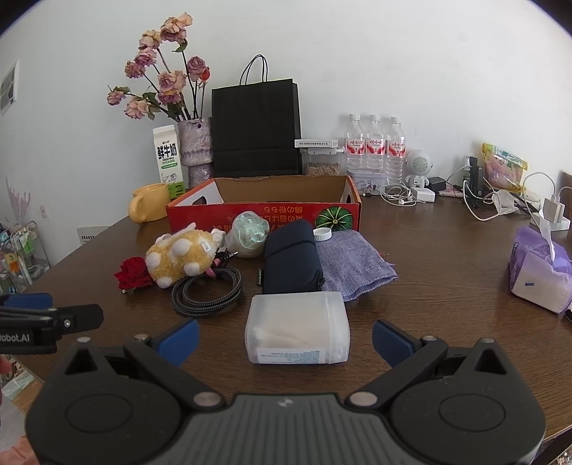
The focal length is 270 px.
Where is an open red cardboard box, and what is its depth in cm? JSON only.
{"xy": [265, 211], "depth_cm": 40.9}
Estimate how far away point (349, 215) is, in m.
0.395
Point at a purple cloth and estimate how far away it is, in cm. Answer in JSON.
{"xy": [354, 264], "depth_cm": 30.5}
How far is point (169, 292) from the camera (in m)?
0.329
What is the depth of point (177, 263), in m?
0.304
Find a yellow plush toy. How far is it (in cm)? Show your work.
Position in the image: (182, 257)
Edges: (177, 232), (196, 276)
Span in the image = √((196 − 177)² + (276 − 232)²) = 48 px
Physical span ≈ 5.8 cm
Distance from the camera = focal length × physical span / span in the image = 270 × 5.8 / 48 = 32.6 cm
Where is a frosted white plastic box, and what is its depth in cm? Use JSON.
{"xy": [297, 332], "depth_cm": 20.5}
